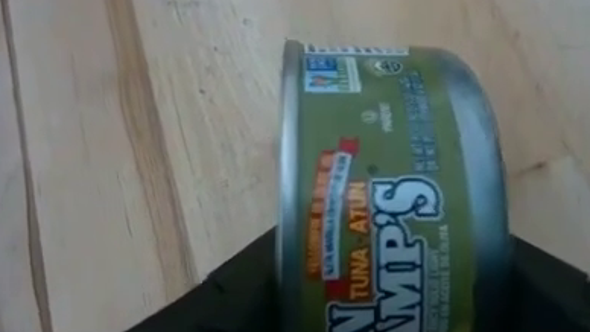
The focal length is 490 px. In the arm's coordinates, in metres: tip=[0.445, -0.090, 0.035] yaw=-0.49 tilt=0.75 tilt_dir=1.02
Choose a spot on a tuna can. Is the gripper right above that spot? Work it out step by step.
Tuna can: at (391, 267)
Spot straight below the gripper: (386, 233)
Error right in the image ≈ -0.004 m
Error up in the image ≈ -0.012 m
Image right, in the arm's axes = (cos(yaw), sin(yaw)) = (cos(-0.49), sin(-0.49)) = (0.882, -0.471)
Image up, in the arm's axes = (-sin(yaw), cos(yaw)) = (0.471, 0.882)
Move = error right * image right + error up * image up = -0.004 * (0.882, -0.471) + (-0.012) * (0.471, 0.882) = (-0.009, -0.009) m
Goal = tip + move = (0.445, -0.090) + (-0.009, -0.009) = (0.436, -0.099) m
Length of the move = sqrt((-0.009)^2 + (-0.009)^2) = 0.013 m
Lined up (within 0.02 m)? 0.013 < 0.02, so yes
